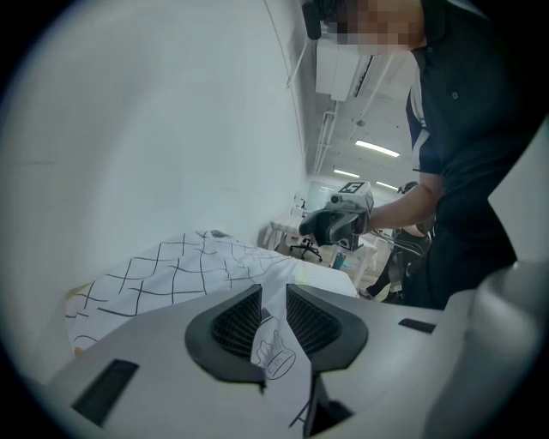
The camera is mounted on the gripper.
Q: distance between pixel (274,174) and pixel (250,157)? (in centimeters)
Around 58.2 cm, point to point.
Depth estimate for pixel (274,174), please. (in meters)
Depth: 1.271 m.
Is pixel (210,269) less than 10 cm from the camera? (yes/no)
No
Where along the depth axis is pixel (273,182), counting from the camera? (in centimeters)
Approximately 128.0 cm.
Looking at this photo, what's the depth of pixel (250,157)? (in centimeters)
Estimated at 71.6 cm.
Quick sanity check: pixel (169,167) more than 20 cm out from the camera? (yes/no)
Yes
